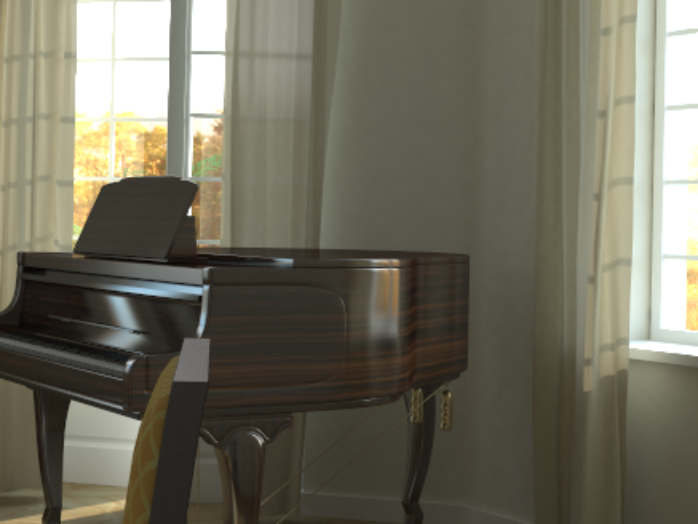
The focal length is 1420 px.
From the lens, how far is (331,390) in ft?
14.1

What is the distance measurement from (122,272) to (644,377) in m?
2.02

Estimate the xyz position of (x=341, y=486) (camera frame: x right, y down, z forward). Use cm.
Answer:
(-4, 98, 630)

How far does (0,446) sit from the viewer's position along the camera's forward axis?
21.0 ft

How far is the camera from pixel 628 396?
5.43 metres

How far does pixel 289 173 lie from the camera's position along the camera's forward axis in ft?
20.3

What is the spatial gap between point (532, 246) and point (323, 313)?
179 cm

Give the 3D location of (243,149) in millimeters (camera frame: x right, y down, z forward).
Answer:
(-455, -486, 6089)

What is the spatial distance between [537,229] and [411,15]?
1262mm

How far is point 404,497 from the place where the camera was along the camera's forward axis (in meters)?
5.72

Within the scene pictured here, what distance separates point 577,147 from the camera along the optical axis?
17.9ft

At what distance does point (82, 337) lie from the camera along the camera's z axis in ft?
15.6

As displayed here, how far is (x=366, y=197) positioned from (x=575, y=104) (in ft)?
3.80

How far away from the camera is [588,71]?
527 centimetres

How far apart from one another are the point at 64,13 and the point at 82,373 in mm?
2590

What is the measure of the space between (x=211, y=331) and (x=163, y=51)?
2.97 meters

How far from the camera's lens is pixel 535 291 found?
18.0 ft

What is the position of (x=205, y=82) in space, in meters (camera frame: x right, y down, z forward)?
(-0.66, -0.82, 6.45)
